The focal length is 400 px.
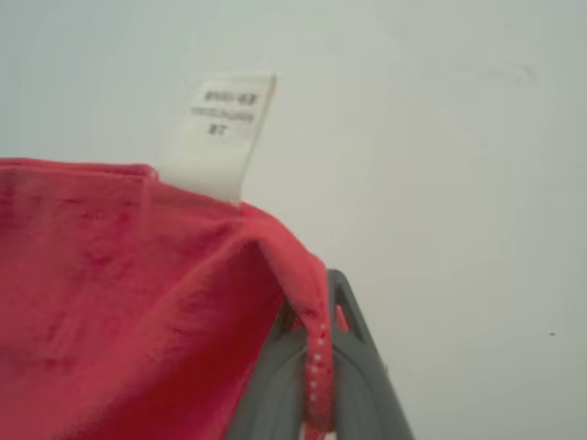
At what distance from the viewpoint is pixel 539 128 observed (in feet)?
1.44

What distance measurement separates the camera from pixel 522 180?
0.44 m

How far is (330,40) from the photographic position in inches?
20.52

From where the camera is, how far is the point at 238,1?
56.1cm

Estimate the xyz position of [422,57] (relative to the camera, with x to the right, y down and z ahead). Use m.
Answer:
(0.156, -0.196, 0.488)

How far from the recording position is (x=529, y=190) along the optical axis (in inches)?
17.09

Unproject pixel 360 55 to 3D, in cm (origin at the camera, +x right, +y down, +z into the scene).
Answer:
(8.4, -20.3, 51.0)

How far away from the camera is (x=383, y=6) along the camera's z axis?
508 mm

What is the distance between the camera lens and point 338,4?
1.718ft

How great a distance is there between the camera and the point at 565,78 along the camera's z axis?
0.44 m

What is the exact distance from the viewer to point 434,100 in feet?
1.57
